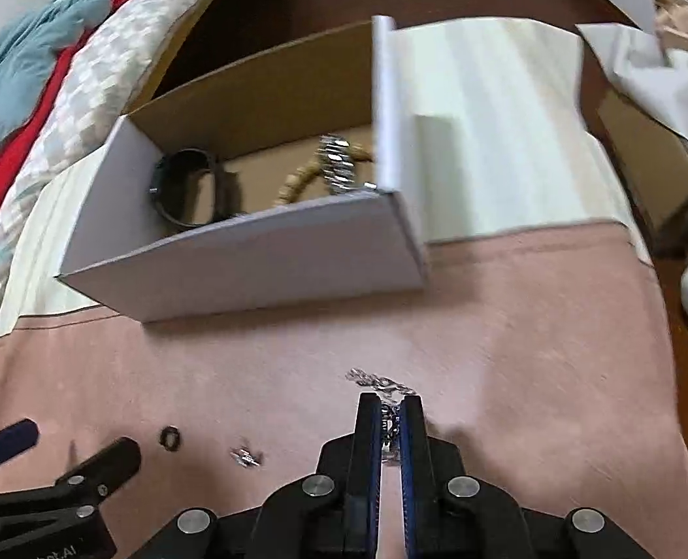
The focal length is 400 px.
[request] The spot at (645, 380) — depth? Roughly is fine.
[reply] 5 inches.
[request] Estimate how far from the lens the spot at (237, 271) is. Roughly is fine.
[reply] 7 inches.
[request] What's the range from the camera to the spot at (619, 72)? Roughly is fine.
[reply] 19 inches.
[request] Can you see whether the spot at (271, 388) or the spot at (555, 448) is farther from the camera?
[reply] The spot at (271, 388).
